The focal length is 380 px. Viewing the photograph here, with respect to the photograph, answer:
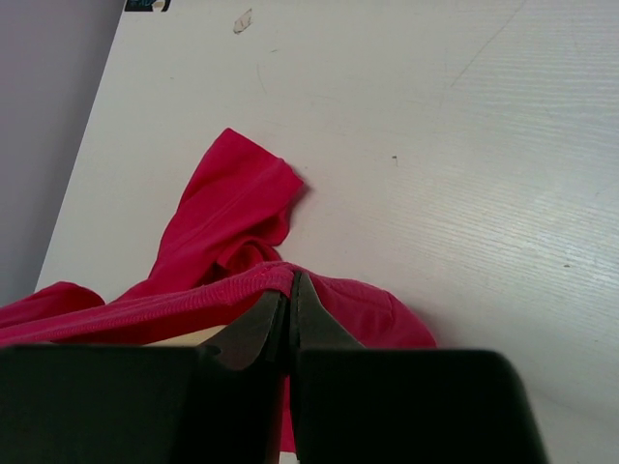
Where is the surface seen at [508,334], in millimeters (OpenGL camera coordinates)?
(142, -69, -268)

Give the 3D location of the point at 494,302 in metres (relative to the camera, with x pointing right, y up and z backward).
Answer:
(0.135, -0.047, -0.275)

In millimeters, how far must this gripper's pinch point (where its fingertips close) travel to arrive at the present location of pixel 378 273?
184

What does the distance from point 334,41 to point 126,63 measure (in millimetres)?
347

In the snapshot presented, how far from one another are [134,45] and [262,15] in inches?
9.25

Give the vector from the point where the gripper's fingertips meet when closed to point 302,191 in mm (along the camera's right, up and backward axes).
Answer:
(-1, 61, -220)

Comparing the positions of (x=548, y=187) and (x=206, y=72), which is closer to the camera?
(x=548, y=187)

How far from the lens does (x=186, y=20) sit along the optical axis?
49.3 centimetres

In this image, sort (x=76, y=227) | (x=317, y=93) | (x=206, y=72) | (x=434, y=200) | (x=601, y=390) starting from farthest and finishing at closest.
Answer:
1. (x=76, y=227)
2. (x=206, y=72)
3. (x=317, y=93)
4. (x=434, y=200)
5. (x=601, y=390)

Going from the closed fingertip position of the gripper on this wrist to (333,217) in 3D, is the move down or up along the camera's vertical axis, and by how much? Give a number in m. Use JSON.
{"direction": "up", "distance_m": 0.036}

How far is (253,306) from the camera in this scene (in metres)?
0.104

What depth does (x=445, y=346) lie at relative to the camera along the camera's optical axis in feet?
0.944

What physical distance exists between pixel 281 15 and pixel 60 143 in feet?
1.384

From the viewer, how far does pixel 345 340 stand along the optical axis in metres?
0.081

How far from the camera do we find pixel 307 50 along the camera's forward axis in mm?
388

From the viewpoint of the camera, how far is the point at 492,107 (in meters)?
0.292

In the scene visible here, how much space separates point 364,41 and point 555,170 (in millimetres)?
206

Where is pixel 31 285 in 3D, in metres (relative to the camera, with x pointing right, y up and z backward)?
(-0.467, -0.080, -0.628)

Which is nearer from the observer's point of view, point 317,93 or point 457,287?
point 457,287

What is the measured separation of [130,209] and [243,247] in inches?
9.15

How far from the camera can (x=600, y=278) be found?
0.246 meters

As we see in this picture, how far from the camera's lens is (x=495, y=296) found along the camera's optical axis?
275 mm

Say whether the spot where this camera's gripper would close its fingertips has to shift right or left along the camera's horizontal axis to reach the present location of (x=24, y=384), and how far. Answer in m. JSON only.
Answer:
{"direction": "left", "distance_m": 0.018}

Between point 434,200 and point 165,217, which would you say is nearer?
point 434,200

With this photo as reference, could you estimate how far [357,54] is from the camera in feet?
1.176

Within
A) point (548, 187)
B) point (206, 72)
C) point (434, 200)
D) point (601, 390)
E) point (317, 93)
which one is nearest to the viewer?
point (601, 390)

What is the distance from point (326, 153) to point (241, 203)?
9.4cm
